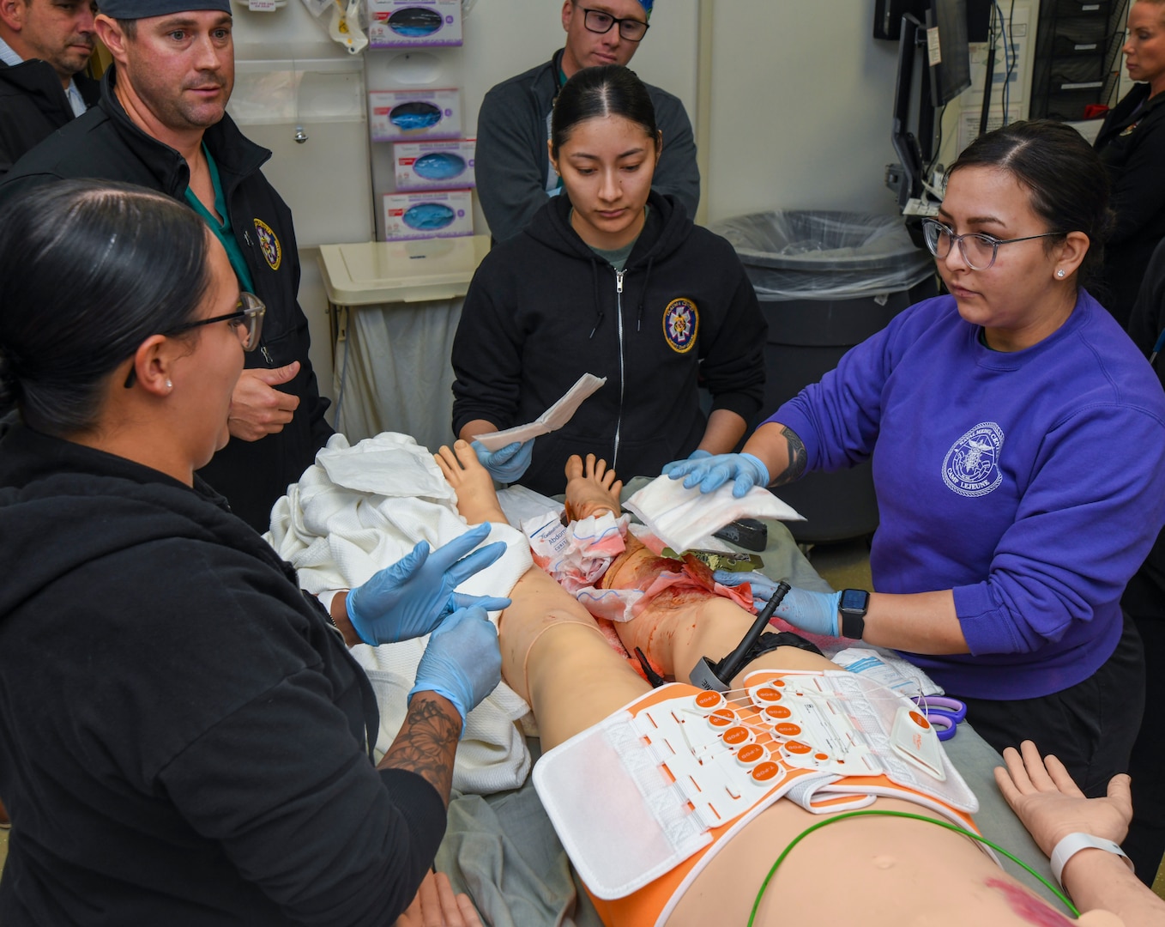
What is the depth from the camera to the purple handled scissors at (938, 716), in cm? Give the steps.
Opposite edges: (919, 708), (967, 708)
Real size across the view ≈ 7.2 cm
Apparent size = 967 - 919 = 48 px
Focal length ≈ 960 px
Distance from the camera = focal length * real size / apparent size = 960 * 7.2 / 48 = 144.0 cm
